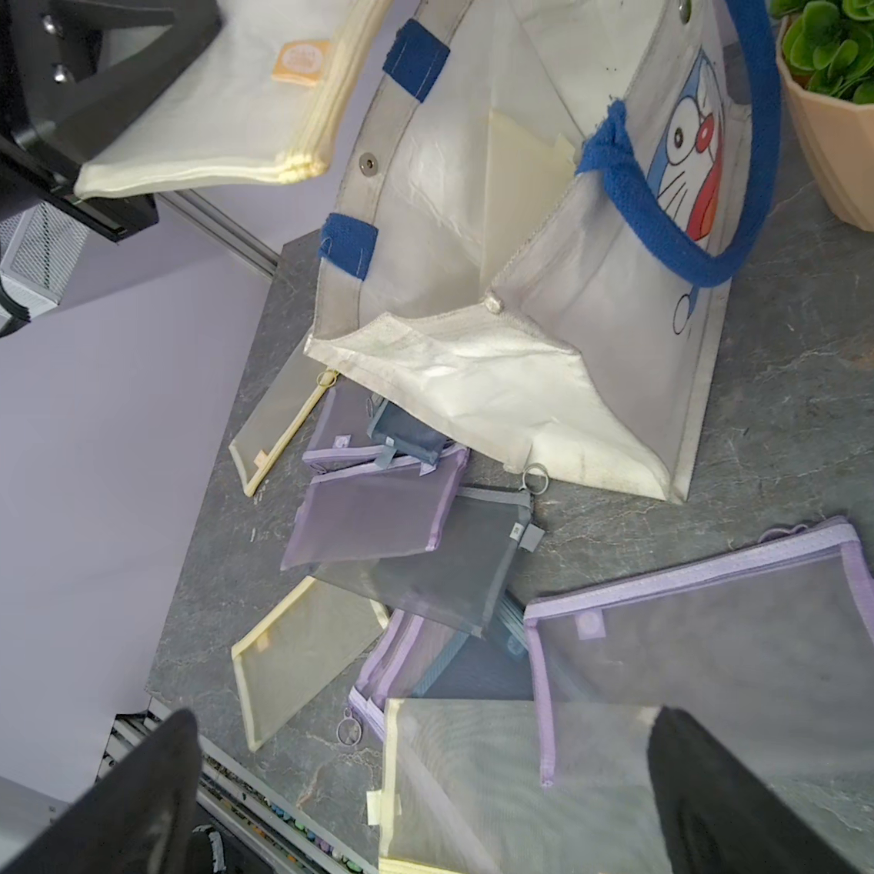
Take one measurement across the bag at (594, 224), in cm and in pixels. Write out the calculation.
Actual span ≈ 25.6 cm
Edges: (356, 155), (739, 266)
Span in the image = √((739 − 356)² + (266 − 155)²) = 399 px
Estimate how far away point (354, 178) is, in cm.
36.1
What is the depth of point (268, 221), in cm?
85.7
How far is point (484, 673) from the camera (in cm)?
41.6
